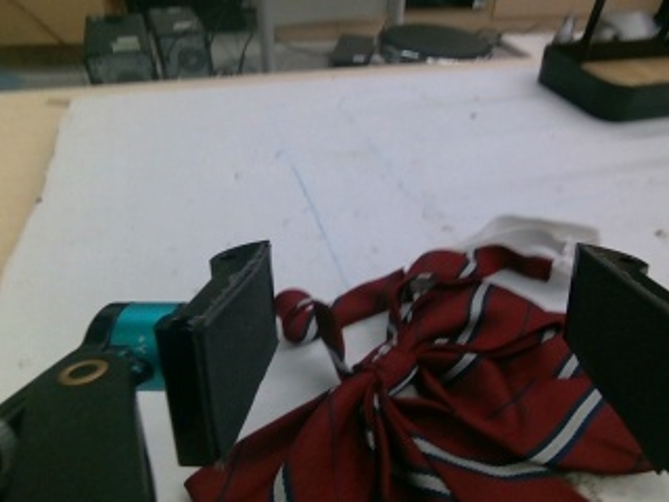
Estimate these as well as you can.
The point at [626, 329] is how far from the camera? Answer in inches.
About 3.1 inches
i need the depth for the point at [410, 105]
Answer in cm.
About 34.3 centimeters
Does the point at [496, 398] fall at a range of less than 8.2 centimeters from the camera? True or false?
False
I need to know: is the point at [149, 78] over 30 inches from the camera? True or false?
True
